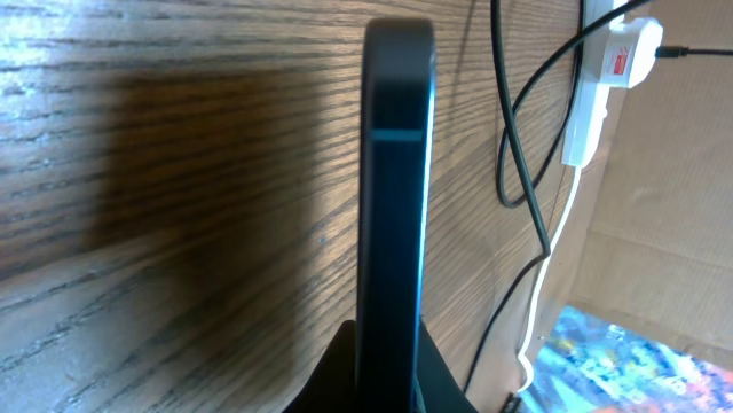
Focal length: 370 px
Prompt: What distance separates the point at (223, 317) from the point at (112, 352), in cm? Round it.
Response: 3

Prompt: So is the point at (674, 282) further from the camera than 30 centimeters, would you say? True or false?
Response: true

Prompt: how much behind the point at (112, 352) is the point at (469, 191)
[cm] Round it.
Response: 15

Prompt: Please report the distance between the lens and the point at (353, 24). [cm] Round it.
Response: 13

